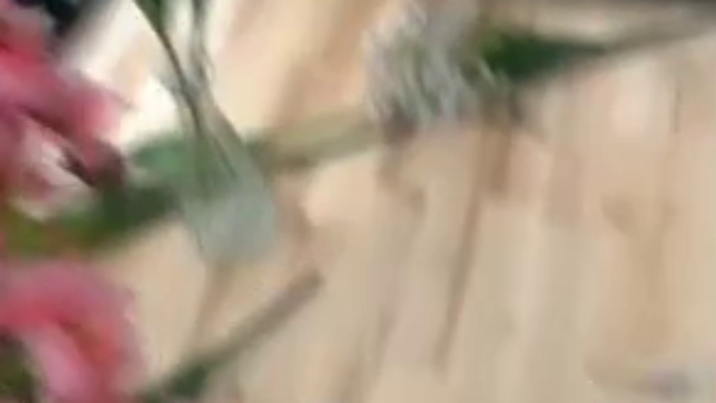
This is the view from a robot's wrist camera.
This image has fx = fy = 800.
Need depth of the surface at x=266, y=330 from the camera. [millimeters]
534 mm

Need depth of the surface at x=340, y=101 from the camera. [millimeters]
681 mm

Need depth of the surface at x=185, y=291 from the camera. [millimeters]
560 mm

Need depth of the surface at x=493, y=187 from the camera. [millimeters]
603 mm

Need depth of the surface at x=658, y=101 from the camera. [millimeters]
653 mm

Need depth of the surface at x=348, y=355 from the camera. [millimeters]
515 mm

